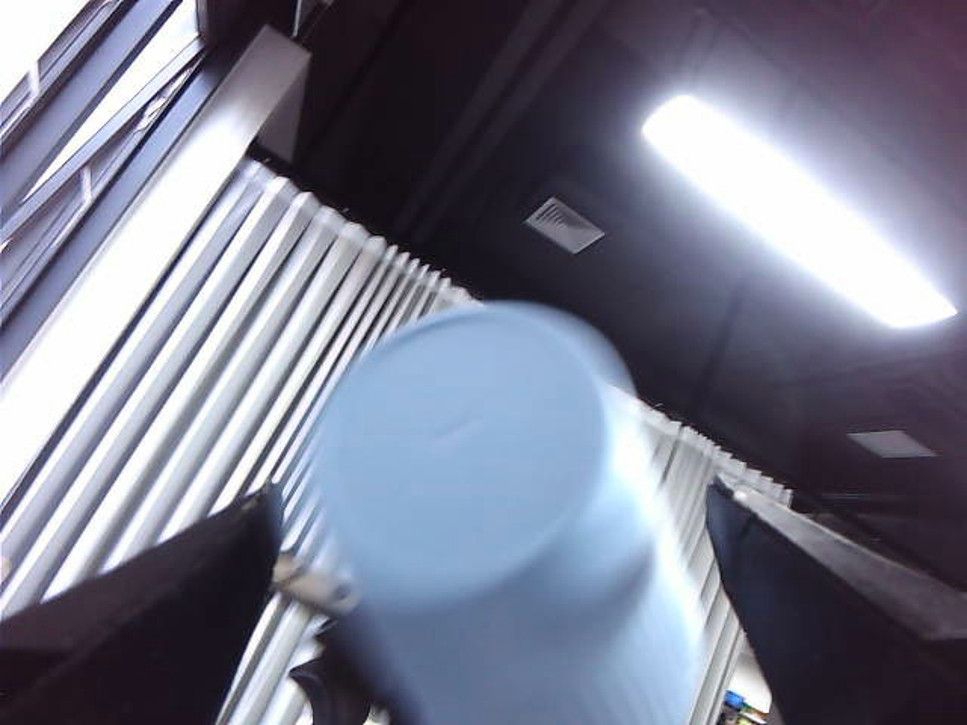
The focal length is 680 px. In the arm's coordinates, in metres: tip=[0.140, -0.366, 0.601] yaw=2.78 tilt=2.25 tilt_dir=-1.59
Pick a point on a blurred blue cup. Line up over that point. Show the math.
Blurred blue cup: at (454, 453)
Spot straight below the gripper: (428, 659)
Gap right in the image ≈ -0.009 m, after correcting for the viewing angle (in raw pixels, the point is right of the landing spot)
Gap up in the image ≈ -0.016 m, after correcting for the viewing angle (in raw pixels, the point is above the landing spot)
Image right, in the arm's axes = (cos(yaw), sin(yaw)) = (cos(2.78), sin(2.78)) = (-0.935, 0.354)
Image up, in the arm's axes = (-sin(yaw), cos(yaw)) = (-0.354, -0.935)
Move = gap right × image right + gap up × image up = -0.009 × (-0.935, 0.354) + (-0.016) × (-0.354, -0.935) = (0.014, 0.012) m
Target = tip + move = (0.140, -0.366) + (0.014, 0.012) = (0.154, -0.354) m
Length of the move = √(0.014² + 0.012²) = 0.018 m
Lined up already (within 0.02 m)? 0.018 < 0.02, so yes
